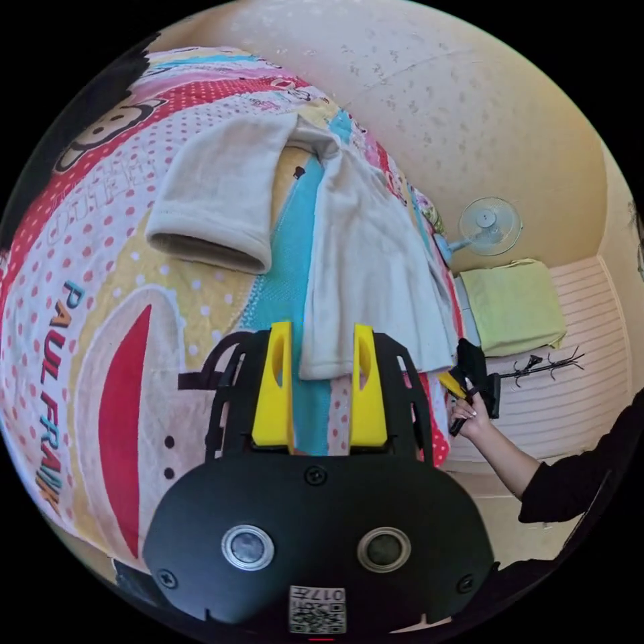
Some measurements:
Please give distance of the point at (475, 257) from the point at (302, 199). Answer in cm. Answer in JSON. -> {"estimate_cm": 204.8}
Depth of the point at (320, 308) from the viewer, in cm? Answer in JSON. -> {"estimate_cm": 18.8}
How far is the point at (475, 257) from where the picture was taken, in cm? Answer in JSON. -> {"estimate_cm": 145.9}
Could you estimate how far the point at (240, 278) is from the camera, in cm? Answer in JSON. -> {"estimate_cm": 14.1}
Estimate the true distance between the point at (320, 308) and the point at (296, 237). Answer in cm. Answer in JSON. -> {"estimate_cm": 8.5}
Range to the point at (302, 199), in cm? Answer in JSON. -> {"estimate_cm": 21.7}
